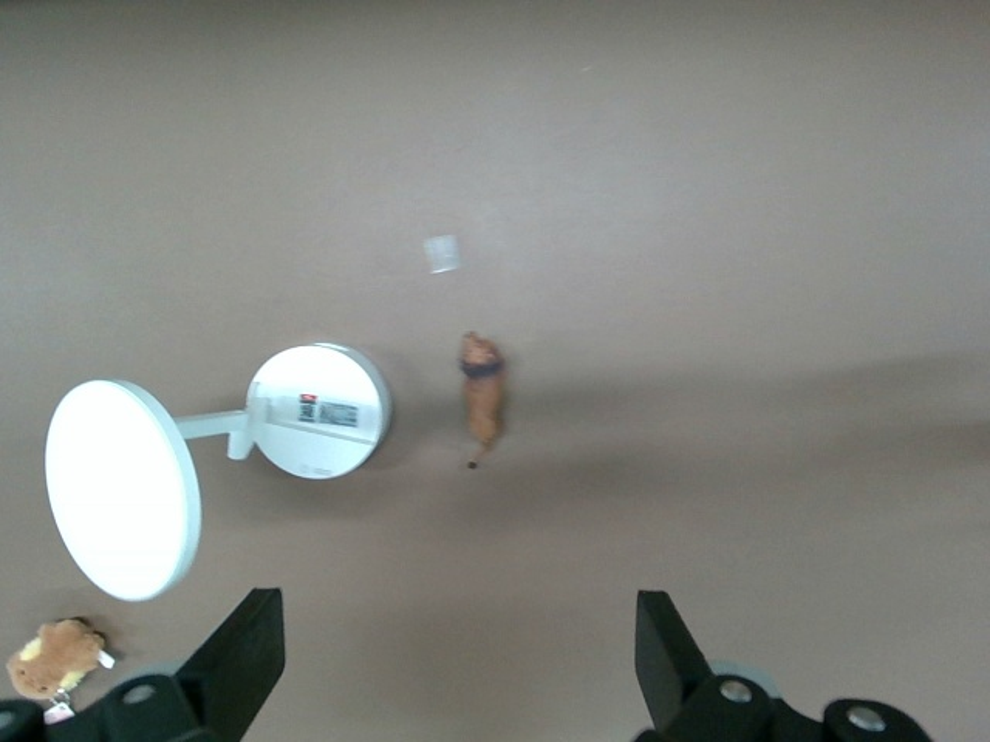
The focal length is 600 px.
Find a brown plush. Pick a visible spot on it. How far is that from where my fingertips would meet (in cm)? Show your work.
Where the fingertips would meet: pixel (462, 604), depth: about 16.4 cm
Brown plush: pixel (54, 657), depth: about 56.6 cm
Forward = object depth - fingertip depth = 56.6 - 16.4 = 40.2 cm
Right of the fingertips: about -41.3 cm
Down from the fingertips: about 20.4 cm
Straight-line distance = sqrt(forward^2 + right^2 + down^2) = sqrt(40.2^2 + (-41.3)^2 + 20.4^2) = 61.1 cm
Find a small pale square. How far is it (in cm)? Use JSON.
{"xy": [444, 254], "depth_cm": 52.2}
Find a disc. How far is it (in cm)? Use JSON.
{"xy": [124, 487], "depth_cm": 30.8}
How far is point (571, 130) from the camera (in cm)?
50.1
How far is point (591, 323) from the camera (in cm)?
52.6
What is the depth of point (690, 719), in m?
0.097
